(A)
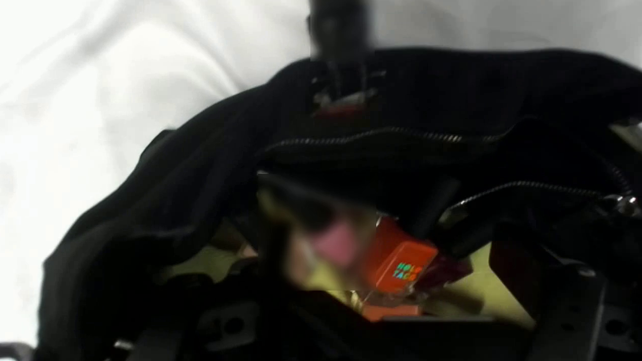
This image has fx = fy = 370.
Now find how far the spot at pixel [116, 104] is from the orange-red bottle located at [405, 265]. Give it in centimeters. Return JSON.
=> {"value_cm": 21}
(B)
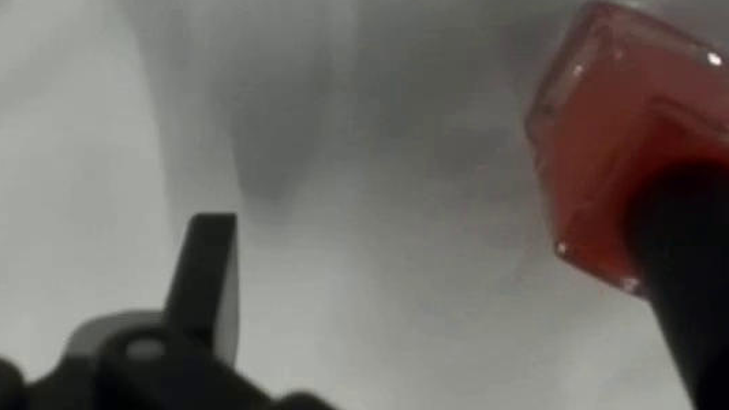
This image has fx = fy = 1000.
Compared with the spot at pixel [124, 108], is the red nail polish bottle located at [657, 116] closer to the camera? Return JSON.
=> {"value": true}
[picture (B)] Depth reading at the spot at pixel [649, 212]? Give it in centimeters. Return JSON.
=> {"value_cm": 13}
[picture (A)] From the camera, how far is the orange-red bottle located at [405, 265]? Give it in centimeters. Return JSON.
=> {"value_cm": 19}
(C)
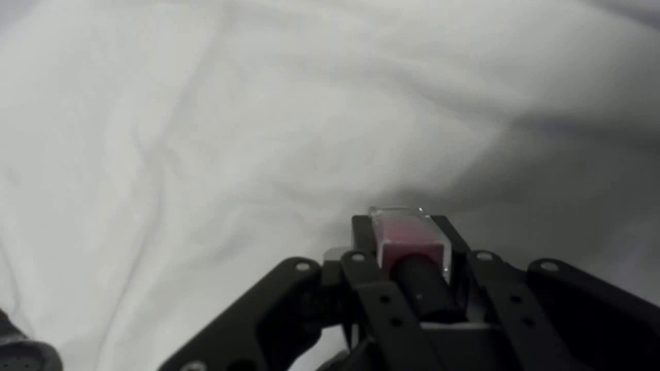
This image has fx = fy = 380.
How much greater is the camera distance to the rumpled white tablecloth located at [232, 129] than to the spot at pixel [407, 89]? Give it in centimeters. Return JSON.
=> {"value_cm": 4}
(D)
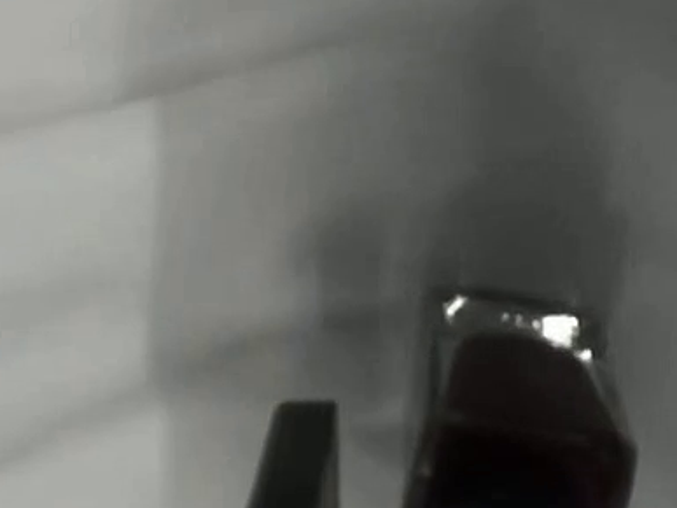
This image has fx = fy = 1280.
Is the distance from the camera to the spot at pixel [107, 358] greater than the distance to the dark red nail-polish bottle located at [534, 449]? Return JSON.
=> {"value": true}
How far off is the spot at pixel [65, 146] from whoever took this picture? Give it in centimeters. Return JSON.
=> {"value_cm": 19}
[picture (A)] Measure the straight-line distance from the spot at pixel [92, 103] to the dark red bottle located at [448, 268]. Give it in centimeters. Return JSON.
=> {"value_cm": 25}
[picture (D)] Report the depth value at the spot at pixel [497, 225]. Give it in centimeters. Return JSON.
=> {"value_cm": 19}
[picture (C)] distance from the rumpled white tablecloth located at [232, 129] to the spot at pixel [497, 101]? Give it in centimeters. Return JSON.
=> {"value_cm": 15}
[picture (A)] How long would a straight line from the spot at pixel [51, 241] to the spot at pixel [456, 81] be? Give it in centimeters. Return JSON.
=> {"value_cm": 32}
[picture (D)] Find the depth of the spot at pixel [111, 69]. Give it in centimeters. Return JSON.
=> {"value_cm": 18}
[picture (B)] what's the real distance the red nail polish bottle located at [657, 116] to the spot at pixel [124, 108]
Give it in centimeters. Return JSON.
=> {"value_cm": 9}
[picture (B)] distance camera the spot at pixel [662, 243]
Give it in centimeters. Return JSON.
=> {"value_cm": 12}
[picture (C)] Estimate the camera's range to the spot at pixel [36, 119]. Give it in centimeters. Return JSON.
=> {"value_cm": 30}
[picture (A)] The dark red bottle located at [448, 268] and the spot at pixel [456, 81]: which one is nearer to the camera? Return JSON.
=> {"value": "spot at pixel [456, 81]"}
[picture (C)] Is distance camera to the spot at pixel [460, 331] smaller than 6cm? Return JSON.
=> {"value": false}
